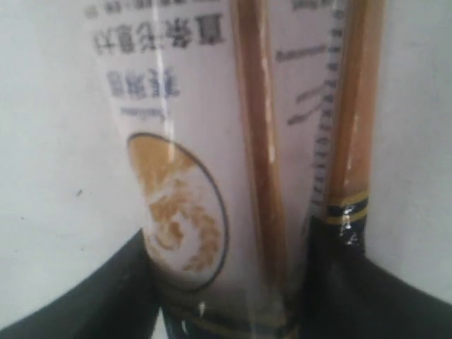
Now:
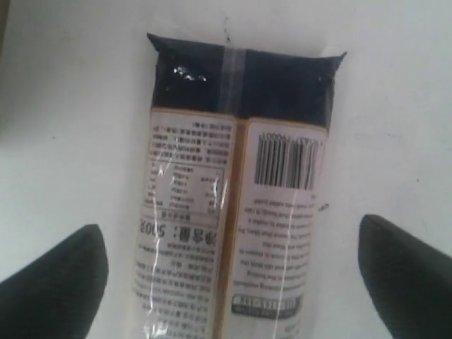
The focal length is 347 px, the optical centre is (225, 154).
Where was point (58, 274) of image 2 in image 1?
on the gripper
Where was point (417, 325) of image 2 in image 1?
on the gripper
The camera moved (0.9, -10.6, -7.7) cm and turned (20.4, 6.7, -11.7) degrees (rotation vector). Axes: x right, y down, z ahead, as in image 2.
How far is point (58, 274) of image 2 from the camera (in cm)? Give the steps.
Match in image 1: it moves with the camera, so can't triangulate
Depth ≈ 9.1 cm
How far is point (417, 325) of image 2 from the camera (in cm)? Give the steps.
Match in image 1: it moves with the camera, so can't triangulate
Depth ≈ 8.8 cm
